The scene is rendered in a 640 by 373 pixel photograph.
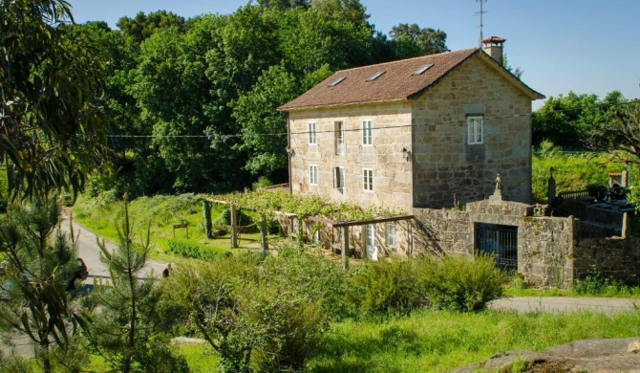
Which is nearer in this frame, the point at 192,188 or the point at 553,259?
the point at 553,259

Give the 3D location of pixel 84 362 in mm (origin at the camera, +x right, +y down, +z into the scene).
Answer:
(-2948, 2194, 7527)

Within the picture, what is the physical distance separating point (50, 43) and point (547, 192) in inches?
981

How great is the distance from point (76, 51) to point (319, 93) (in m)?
21.1

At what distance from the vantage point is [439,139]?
2270 centimetres

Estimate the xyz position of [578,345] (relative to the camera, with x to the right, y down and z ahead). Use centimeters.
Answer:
(373, 230, 869)

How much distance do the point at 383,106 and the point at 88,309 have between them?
56.3ft

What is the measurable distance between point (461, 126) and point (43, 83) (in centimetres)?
1860

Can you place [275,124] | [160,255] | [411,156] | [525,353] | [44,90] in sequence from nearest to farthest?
[44,90], [525,353], [411,156], [160,255], [275,124]

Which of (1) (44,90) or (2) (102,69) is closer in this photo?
(1) (44,90)

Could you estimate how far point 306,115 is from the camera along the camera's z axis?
92.0ft

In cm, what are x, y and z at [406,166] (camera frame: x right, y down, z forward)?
(323, -73, 2244)

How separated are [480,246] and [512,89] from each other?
7.81m

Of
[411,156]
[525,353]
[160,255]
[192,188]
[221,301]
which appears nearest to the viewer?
[525,353]

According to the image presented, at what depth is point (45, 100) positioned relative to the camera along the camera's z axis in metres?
6.57

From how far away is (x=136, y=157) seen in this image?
41281 mm

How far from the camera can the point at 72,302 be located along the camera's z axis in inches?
319

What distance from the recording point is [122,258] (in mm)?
7660

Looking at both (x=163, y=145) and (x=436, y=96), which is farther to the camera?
(x=163, y=145)

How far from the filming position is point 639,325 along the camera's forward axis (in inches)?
436

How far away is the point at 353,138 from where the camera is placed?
82.6 feet

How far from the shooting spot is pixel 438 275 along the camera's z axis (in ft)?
46.3

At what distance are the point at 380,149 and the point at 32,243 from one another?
1740 cm
